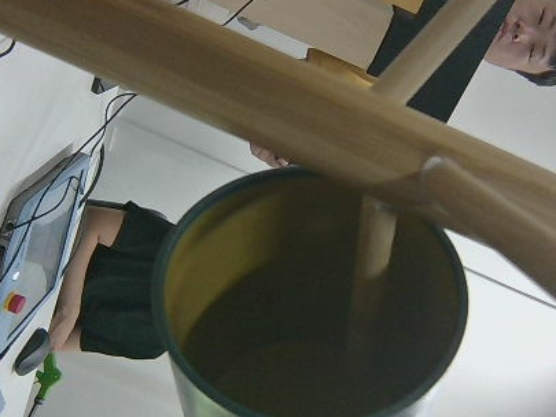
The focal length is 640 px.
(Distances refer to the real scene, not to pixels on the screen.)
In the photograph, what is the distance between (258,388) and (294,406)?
14 mm

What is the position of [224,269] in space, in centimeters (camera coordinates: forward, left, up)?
(19.9, 1.7, -1.9)

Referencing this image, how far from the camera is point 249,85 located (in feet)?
0.49

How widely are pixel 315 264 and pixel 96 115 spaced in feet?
3.25

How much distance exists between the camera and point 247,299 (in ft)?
0.69

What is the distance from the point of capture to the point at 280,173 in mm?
183

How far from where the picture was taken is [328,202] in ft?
0.62

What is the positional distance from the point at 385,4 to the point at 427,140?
2.930 ft

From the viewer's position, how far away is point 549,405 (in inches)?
114.37

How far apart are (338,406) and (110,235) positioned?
4.907ft

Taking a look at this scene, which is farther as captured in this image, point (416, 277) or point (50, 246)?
point (50, 246)

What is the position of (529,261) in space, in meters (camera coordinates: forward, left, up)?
(0.116, -0.045, -0.009)

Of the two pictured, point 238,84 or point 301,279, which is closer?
point 238,84

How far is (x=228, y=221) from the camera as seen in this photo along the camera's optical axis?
18.8 centimetres

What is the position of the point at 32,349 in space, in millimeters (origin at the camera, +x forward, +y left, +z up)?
(1328, 507, -290)

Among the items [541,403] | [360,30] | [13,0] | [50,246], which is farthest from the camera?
[541,403]

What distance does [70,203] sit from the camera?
108.7 cm

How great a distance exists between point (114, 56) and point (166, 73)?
0.52 inches

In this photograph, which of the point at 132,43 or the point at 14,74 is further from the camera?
the point at 14,74

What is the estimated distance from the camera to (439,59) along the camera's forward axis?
0.559 feet

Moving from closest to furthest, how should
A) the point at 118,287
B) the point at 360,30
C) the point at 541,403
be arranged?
1. the point at 360,30
2. the point at 118,287
3. the point at 541,403

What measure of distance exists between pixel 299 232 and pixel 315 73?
0.195ft

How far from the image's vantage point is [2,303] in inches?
37.28
